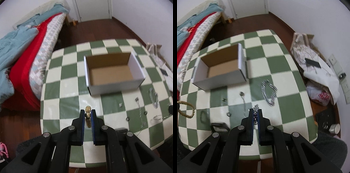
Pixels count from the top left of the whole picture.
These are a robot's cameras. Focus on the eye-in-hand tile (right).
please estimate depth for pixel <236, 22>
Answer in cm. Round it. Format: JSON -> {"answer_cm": 146}
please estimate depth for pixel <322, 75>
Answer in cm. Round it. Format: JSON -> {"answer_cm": 50}
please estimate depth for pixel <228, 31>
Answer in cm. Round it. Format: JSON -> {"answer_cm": 127}
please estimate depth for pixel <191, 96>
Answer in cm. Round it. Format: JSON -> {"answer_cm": 26}
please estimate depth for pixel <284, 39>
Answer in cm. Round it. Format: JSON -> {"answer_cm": 104}
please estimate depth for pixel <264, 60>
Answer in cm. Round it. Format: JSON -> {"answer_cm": 30}
